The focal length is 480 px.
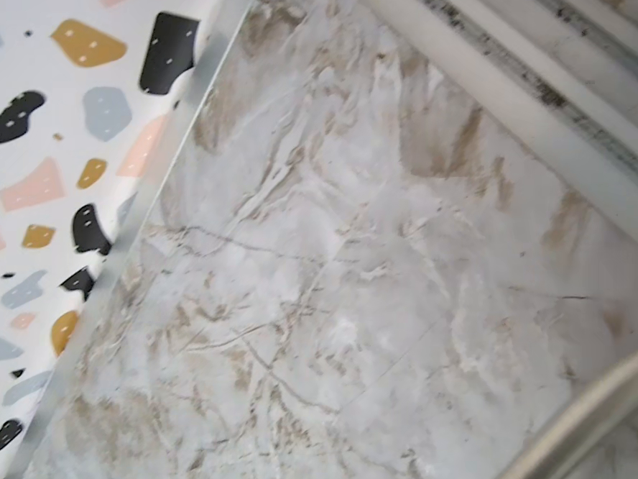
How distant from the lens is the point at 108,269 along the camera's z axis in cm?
45.1

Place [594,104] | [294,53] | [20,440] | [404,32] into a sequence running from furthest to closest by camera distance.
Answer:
[20,440]
[294,53]
[404,32]
[594,104]

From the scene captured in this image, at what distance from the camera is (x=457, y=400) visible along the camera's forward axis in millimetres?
248

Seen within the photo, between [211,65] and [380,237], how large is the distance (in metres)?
0.179

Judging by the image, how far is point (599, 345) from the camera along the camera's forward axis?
0.207 meters

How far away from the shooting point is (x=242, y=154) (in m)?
0.343

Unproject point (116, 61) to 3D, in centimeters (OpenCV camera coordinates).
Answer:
(-12.4, -10.3, 35.6)

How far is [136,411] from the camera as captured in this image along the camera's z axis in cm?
40.8

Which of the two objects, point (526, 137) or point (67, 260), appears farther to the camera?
point (67, 260)

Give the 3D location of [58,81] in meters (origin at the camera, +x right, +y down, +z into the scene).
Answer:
(-0.153, -0.086, 0.344)

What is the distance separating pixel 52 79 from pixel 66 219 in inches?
4.20

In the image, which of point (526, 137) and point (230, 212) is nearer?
point (526, 137)

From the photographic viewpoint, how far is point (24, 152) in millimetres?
360

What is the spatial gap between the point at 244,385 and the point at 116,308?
0.140m

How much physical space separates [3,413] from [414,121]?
47.5 centimetres

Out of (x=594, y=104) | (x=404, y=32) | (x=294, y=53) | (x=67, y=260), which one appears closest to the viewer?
(x=594, y=104)

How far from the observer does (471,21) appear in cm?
26.6

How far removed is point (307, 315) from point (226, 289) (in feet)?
0.230

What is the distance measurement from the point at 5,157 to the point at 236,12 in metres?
0.170

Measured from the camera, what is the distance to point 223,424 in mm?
352

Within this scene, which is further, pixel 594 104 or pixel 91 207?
pixel 91 207

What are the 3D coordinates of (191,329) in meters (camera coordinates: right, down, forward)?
(-0.089, 0.063, 0.371)

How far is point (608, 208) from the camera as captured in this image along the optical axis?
20.9cm
